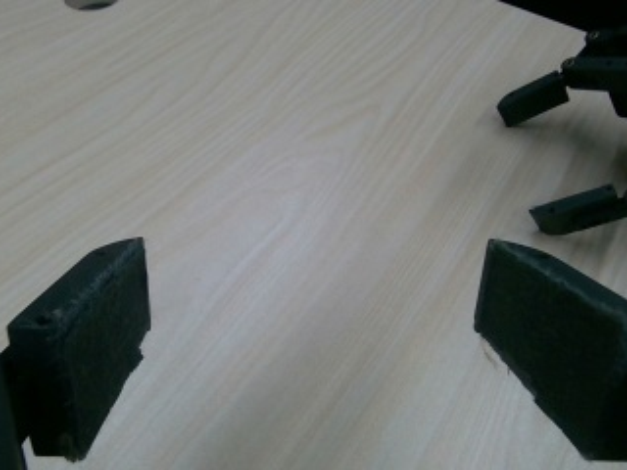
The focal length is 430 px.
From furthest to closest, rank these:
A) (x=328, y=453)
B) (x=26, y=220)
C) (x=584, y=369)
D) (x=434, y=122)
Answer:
1. (x=434, y=122)
2. (x=26, y=220)
3. (x=328, y=453)
4. (x=584, y=369)

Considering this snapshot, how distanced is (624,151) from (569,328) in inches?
12.08

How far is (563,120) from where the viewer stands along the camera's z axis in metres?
0.33

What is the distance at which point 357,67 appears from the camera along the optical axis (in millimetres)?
344

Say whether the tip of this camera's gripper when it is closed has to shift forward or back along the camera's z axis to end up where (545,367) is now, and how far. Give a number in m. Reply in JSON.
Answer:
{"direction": "back", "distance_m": 0.033}

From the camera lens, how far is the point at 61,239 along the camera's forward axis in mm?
224

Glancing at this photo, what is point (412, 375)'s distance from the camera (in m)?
0.21

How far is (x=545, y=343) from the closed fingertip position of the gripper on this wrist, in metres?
0.06

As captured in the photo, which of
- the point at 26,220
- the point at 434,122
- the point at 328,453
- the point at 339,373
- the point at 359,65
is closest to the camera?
the point at 328,453

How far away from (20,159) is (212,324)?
17.0 cm

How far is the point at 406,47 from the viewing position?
1.205ft

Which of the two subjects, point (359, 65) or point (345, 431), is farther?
point (359, 65)

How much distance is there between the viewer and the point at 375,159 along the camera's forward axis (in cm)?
28.8

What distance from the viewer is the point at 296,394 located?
0.641 ft

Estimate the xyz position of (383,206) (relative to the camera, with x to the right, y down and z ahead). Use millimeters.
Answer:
(42, -17, 266)

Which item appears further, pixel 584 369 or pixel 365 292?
pixel 365 292

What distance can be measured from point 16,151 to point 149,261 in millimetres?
127

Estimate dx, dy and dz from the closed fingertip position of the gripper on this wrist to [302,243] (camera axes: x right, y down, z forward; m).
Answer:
(-0.006, -0.003, 0.129)

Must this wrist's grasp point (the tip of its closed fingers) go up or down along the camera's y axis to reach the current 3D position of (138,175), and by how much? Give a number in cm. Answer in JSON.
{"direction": "up", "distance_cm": 4.5}

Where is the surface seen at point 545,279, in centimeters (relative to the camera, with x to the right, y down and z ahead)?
(4.2, 0.8, 8.0)

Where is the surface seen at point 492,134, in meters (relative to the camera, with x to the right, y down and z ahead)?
(0.127, -0.072, 0.316)

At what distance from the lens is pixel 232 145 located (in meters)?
0.28

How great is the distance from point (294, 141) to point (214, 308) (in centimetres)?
13.1

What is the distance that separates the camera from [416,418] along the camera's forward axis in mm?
197

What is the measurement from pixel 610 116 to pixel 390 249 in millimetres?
222

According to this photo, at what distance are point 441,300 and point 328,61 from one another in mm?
215

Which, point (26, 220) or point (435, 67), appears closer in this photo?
point (26, 220)
